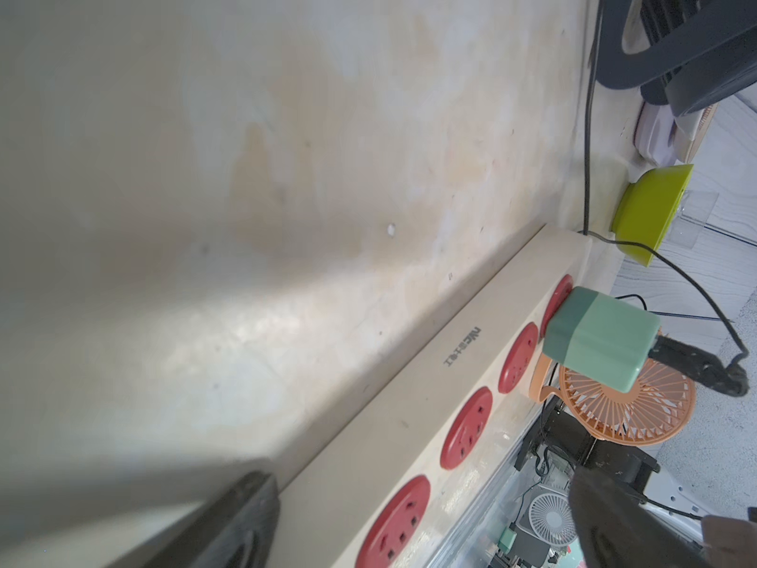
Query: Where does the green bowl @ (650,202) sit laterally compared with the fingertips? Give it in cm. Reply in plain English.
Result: The left/right displacement of the green bowl @ (650,202) relative to the tool tip is 25.6 cm right.
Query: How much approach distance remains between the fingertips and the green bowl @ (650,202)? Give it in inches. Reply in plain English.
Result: To be level with the green bowl @ (650,202), the gripper must still advance 11.2 in.
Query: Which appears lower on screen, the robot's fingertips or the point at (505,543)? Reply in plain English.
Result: The point at (505,543) is lower in the 2D image.
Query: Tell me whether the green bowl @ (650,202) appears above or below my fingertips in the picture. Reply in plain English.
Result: In the picture, the green bowl @ (650,202) is above the fingertips.
